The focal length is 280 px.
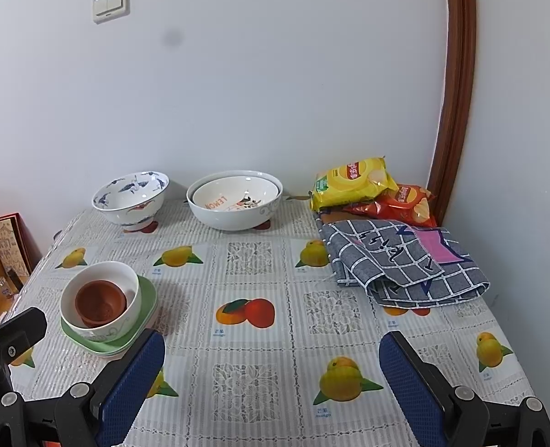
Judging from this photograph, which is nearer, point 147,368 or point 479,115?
point 147,368

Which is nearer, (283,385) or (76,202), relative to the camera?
(283,385)

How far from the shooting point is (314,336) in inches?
13.70

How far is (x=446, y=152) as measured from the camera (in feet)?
2.036

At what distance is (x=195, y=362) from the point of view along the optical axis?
30.8cm

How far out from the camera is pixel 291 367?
0.308 meters

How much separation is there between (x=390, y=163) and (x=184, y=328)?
2.000 feet

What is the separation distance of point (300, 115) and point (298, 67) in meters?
0.113

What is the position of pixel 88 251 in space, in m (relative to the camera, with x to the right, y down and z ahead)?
(-0.387, 0.047, 0.492)

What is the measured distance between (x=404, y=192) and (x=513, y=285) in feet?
1.049

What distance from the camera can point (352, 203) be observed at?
581 millimetres

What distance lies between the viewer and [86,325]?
0.284 m

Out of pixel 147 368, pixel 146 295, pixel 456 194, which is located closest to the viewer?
pixel 147 368

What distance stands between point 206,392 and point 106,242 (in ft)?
1.327

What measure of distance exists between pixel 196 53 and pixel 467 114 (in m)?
0.641

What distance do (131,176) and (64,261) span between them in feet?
0.852

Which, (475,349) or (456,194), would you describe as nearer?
(475,349)

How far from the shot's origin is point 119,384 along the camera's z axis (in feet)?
0.229

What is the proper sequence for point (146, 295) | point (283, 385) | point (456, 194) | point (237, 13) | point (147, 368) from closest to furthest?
point (147, 368) → point (283, 385) → point (146, 295) → point (237, 13) → point (456, 194)

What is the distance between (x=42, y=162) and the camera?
576 millimetres

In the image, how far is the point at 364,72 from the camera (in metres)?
0.557

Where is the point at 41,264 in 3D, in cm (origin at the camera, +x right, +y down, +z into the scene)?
(-50.9, 7.2, 45.3)

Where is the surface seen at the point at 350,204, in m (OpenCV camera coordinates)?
(0.160, -0.042, 0.585)
